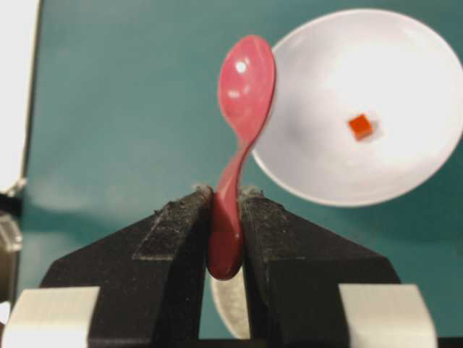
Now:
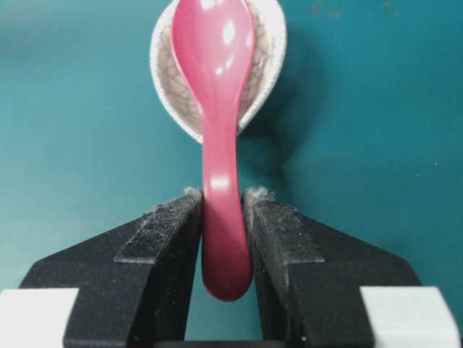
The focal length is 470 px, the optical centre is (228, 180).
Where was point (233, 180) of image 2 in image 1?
moved
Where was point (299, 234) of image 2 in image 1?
on the gripper
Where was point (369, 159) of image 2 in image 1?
out of view
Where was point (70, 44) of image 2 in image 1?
hidden
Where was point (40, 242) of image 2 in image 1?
out of view
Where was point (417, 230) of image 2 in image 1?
out of view
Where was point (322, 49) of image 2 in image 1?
hidden
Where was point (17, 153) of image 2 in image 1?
hidden
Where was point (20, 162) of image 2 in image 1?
hidden
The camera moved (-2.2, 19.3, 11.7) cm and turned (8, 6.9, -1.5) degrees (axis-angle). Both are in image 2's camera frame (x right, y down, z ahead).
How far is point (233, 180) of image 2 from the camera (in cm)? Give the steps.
Same point in image 1: it moved, so can't triangulate
Depth by eye ≈ 16.0 cm
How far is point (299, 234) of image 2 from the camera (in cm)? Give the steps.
Same point in image 1: it moves with the camera, so can't triangulate
Depth by eye ≈ 10.4 cm
